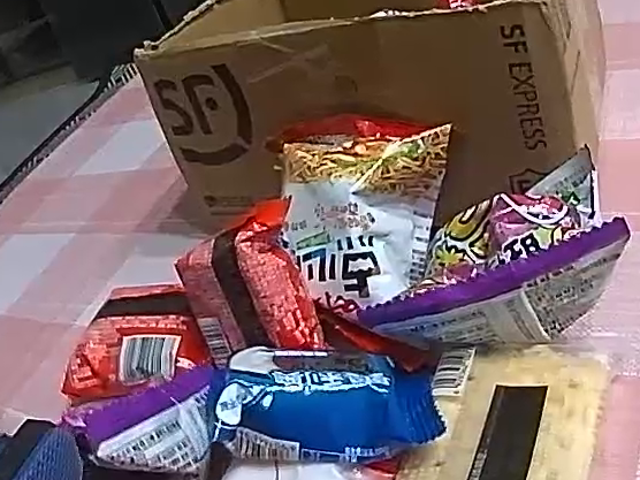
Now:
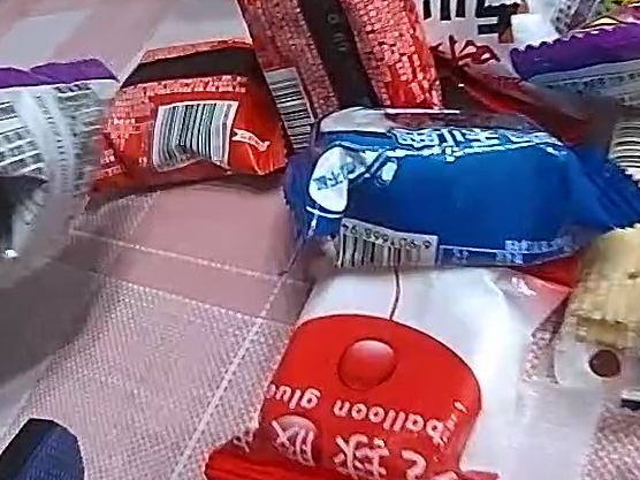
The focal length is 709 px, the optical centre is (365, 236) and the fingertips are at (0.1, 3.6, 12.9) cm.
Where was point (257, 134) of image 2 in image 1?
[194, 360]
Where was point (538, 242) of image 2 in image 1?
[367, 449]
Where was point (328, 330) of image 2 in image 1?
out of view
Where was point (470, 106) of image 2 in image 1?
[341, 343]
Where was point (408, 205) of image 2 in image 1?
[280, 423]
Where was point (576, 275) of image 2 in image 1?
[397, 467]
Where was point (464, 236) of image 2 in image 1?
[317, 444]
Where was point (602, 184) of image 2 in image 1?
[410, 413]
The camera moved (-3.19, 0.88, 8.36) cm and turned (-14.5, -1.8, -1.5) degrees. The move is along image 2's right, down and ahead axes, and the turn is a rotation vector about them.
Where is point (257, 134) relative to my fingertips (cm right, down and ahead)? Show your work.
In image 1: (194, 360)
Lens distortion: too large to triangulate
Depth ≈ 23.1 cm
Right of the camera = (x − centre x) × depth / focal length = (257 − 365) × 23.1 / 709 = -3.5 cm
Down from the camera = (y − centre y) × depth / focal length = (134 − 236) × 23.1 / 709 = -3.3 cm
Offset = (right, down, depth) − fingertips = (-3.5, -3.3, 23.1) − (0.1, 3.6, 12.9) = (-3.6, -6.9, 10.2) cm
Would the fingertips close on that exact spot? no
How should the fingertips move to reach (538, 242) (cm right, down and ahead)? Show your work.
In image 1: (367, 449)
Lens distortion: small
With the camera's turn undone = (367, 449) rotated by (14.5, 1.8, 1.5) degrees = (386, 264)
Shift in x = 386 − 538 = -152 px
Pixels from centre = 386 − 365 = 21 px
Depth = (focal length × move right − pixels from centre × move ahead) / shift = (709 × (-3.19) − 21 × 8.36) / (-152) = (-2261.71 − 175.56) / (-152) = -2437.27 / (-152) = 16.0 cm
Right of the camera = (x − centre x) × depth / focal length = (538 − 365) × 16.0 / 709 = 3.9 cm
Down from the camera = (y − centre y) × depth / focal length = (242 − 236) × 16.0 / 709 = 0.1 cm
Offset = (right, down, depth) − fingertips = (3.9, 0.1, 16.0) − (0.1, 3.6, 12.9) = (3.8, -3.5, 3.1) cm
Would the fingertips close on that exact spot? no
